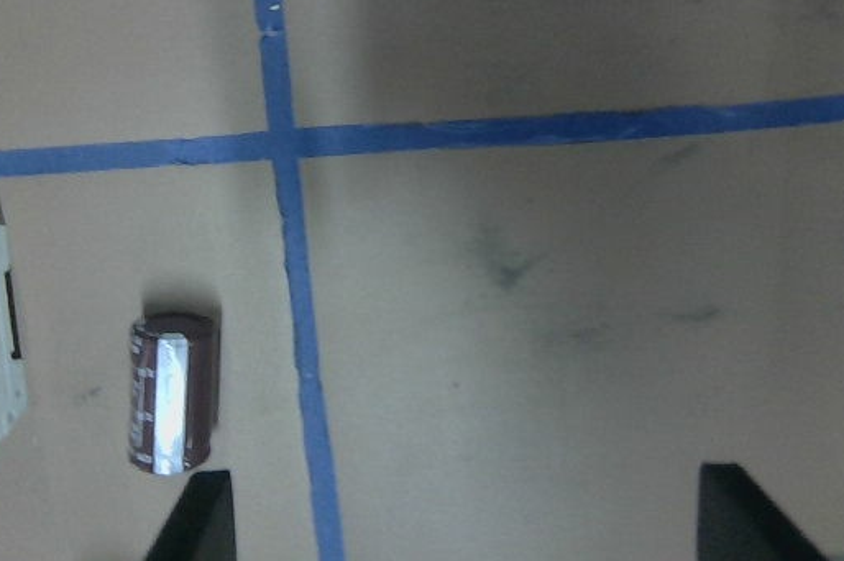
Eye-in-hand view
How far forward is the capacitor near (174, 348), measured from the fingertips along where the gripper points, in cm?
10.3 centimetres

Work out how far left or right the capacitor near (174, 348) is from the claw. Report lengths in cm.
9.1 centimetres left

